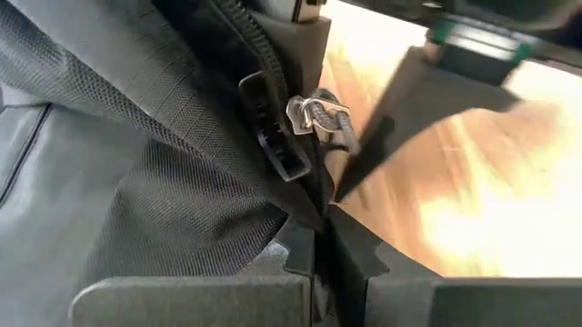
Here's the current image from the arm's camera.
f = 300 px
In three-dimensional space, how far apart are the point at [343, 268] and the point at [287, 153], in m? 0.037
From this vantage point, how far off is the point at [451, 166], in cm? 15.2
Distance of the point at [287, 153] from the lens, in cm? 9.1
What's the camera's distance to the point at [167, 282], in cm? 3.5
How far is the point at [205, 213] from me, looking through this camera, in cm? 12.6
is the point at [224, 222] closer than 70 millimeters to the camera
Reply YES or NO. NO
